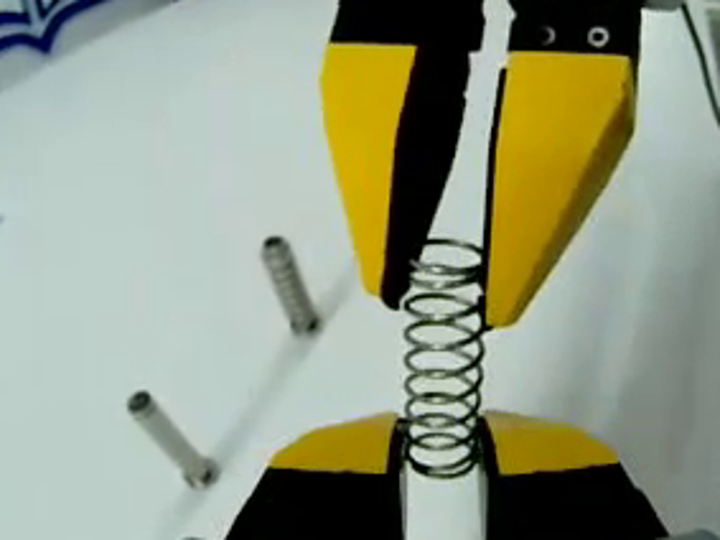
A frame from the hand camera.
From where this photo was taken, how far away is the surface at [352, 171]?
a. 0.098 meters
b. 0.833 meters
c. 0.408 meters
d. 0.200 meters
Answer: a. 0.098 meters
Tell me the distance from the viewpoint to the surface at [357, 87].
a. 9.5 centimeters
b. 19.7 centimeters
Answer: a. 9.5 centimeters
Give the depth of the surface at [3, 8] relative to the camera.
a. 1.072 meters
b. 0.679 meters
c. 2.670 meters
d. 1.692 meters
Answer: d. 1.692 meters
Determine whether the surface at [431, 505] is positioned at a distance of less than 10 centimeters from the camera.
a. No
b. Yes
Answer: a. No
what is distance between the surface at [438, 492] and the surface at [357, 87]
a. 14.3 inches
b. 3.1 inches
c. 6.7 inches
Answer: c. 6.7 inches
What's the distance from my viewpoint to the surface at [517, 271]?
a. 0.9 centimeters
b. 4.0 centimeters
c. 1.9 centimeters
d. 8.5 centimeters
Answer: d. 8.5 centimeters
